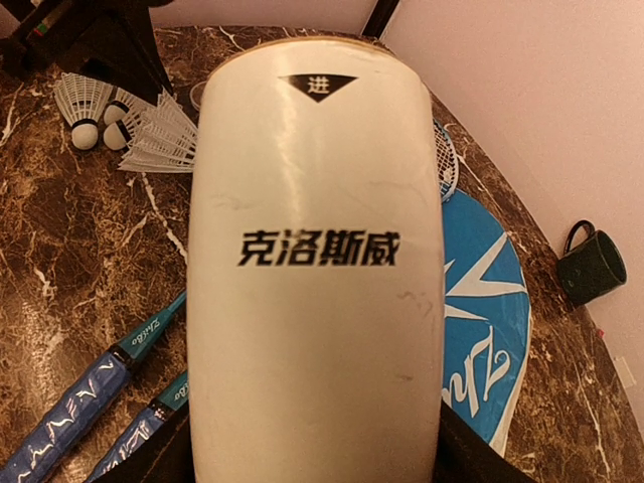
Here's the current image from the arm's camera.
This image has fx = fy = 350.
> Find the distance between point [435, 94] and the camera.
From where the picture was taken, point [435, 94] is about 60.3 cm away.
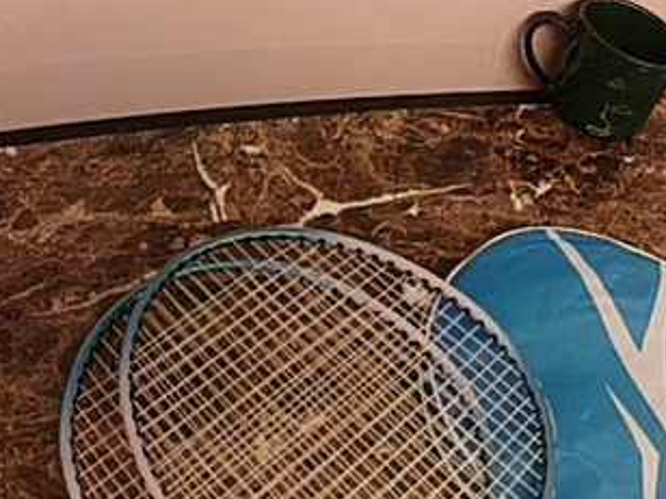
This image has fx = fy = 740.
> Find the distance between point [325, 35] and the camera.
From where the picture was taken, point [325, 35] is about 50.9 cm away.
